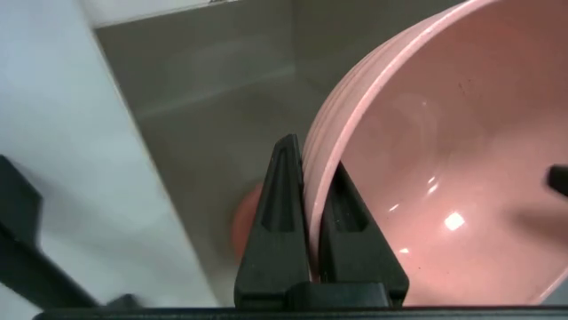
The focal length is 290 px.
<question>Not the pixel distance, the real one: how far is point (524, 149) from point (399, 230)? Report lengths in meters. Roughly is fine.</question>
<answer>Approx. 0.07 meters</answer>
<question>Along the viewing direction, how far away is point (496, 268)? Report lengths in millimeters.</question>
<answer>Approx. 153 millimeters</answer>
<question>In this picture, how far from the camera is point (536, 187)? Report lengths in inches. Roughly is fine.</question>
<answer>Approx. 6 inches</answer>
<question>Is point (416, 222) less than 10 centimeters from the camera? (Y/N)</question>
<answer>N</answer>
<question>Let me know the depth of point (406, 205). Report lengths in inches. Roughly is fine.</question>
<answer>Approx. 6 inches</answer>
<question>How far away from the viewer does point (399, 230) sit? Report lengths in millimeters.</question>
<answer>Approx. 164 millimeters</answer>
